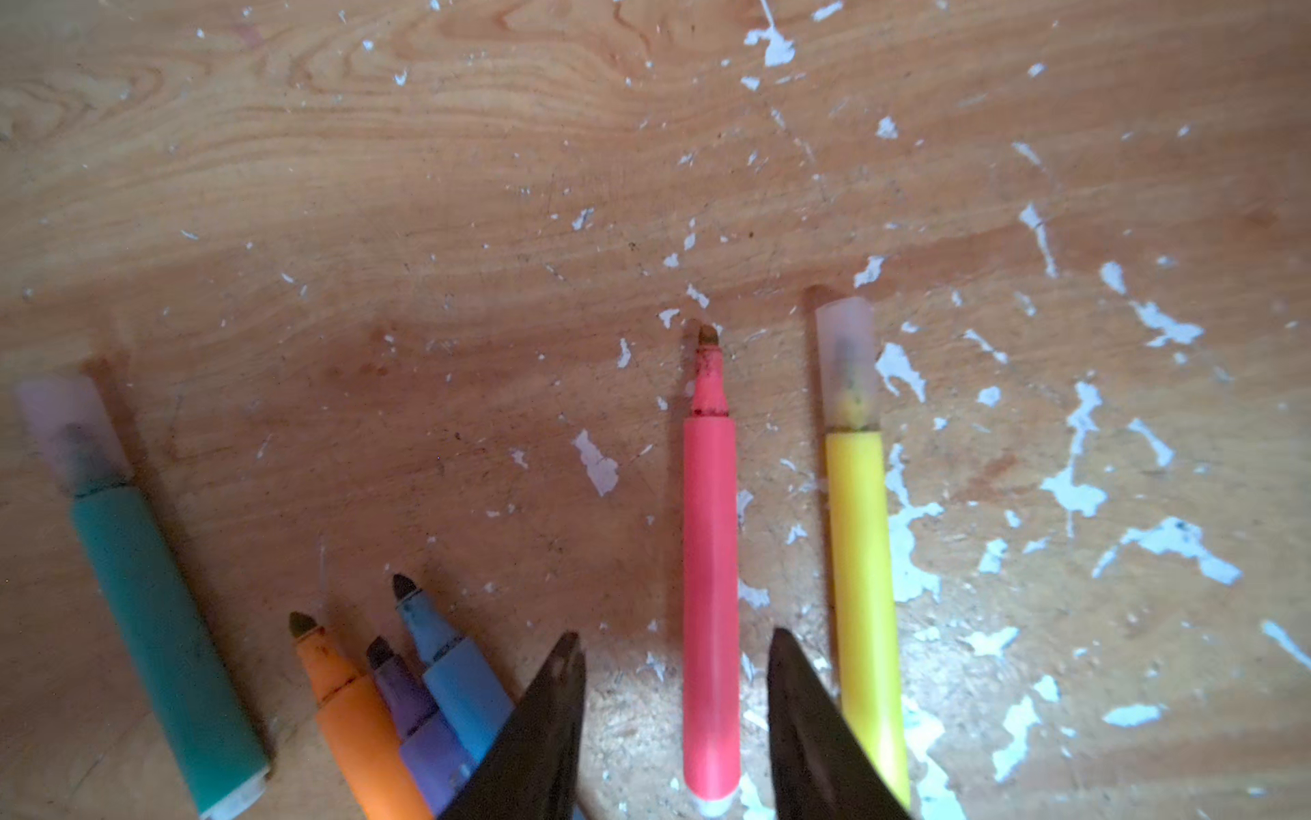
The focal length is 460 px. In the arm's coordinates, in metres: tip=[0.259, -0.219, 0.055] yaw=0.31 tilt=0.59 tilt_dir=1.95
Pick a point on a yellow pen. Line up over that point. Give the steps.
Yellow pen: at (859, 568)
Spot straight below the gripper: (669, 594)
Offset right in the picture: about 0.053 m
Offset up in the picture: about 0.010 m
Picture right, in the arm's axes = (cos(yaw), sin(yaw)) = (cos(0.31), sin(0.31)) = (0.952, 0.305)
Picture up, in the arm's axes = (-sin(yaw), cos(yaw)) = (-0.305, 0.952)
Move = offset right * picture right + offset up * picture up = 0.053 * (0.952, 0.305) + 0.010 * (-0.305, 0.952) = (0.047, 0.026) m
New position = tip + move = (0.259, -0.219) + (0.047, 0.026) = (0.306, -0.193) m
Length of the move = sqrt(0.047^2 + 0.026^2) = 0.054 m
Already lined up (within 0.02 m)? 0.054 >= 0.02, so no
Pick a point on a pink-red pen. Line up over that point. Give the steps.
Pink-red pen: at (709, 568)
Spot straight below the gripper: (669, 594)
Offset right in the picture: about 0.012 m
Offset up in the picture: about 0.010 m
Picture right, in the arm's axes = (cos(yaw), sin(yaw)) = (cos(0.31), sin(0.31)) = (0.952, 0.305)
Picture up, in the arm's axes = (-sin(yaw), cos(yaw)) = (-0.305, 0.952)
Move = offset right * picture right + offset up * picture up = 0.012 * (0.952, 0.305) + 0.010 * (-0.305, 0.952) = (0.008, 0.013) m
New position = tip + move = (0.259, -0.219) + (0.008, 0.013) = (0.267, -0.206) m
Length of the move = sqrt(0.008^2 + 0.013^2) = 0.015 m
Already lined up (within 0.02 m)? 0.015 < 0.02, so yes
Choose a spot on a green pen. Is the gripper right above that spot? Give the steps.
Green pen: at (156, 625)
Spot straight below the gripper: (669, 594)
Offset right in the picture: about -0.151 m
Offset up in the picture: about -0.006 m
Picture right, in the arm's axes = (cos(yaw), sin(yaw)) = (cos(0.31), sin(0.31)) = (0.952, 0.305)
Picture up, in the arm's axes = (-sin(yaw), cos(yaw)) = (-0.305, 0.952)
Move = offset right * picture right + offset up * picture up = -0.151 * (0.952, 0.305) + (-0.006) * (-0.305, 0.952) = (-0.142, -0.052) m
New position = tip + move = (0.259, -0.219) + (-0.142, -0.052) = (0.117, -0.271) m
Length of the move = sqrt((-0.142)^2 + (-0.052)^2) = 0.151 m
Lined up (within 0.02 m)? 0.151 >= 0.02, so no
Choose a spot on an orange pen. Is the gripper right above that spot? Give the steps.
Orange pen: at (356, 725)
Spot straight below the gripper: (669, 594)
Offset right in the picture: about -0.088 m
Offset up in the picture: about -0.031 m
Picture right, in the arm's axes = (cos(yaw), sin(yaw)) = (cos(0.31), sin(0.31)) = (0.952, 0.305)
Picture up, in the arm's axes = (-sin(yaw), cos(yaw)) = (-0.305, 0.952)
Move = offset right * picture right + offset up * picture up = -0.088 * (0.952, 0.305) + (-0.031) * (-0.305, 0.952) = (-0.074, -0.056) m
New position = tip + move = (0.259, -0.219) + (-0.074, -0.056) = (0.185, -0.275) m
Length of the move = sqrt((-0.074)^2 + (-0.056)^2) = 0.093 m
Lined up (within 0.02 m)? 0.093 >= 0.02, so no
